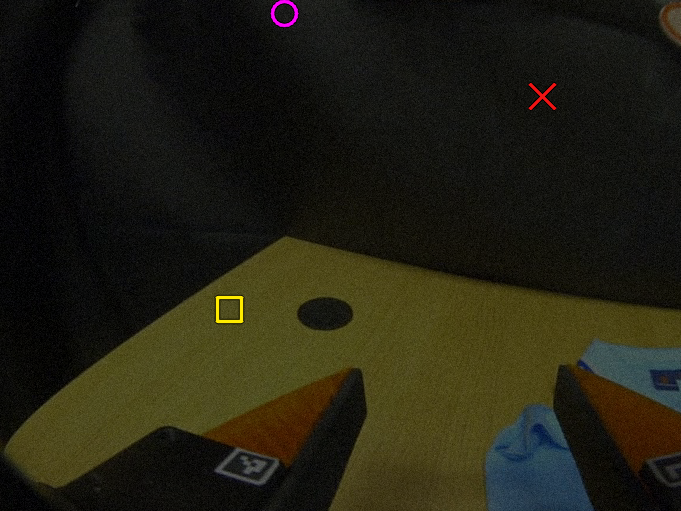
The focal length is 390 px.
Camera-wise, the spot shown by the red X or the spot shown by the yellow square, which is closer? spot shown by the red X
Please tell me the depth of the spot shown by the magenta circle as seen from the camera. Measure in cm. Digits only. 34.7
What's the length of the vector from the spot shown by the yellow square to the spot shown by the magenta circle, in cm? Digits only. 36.1
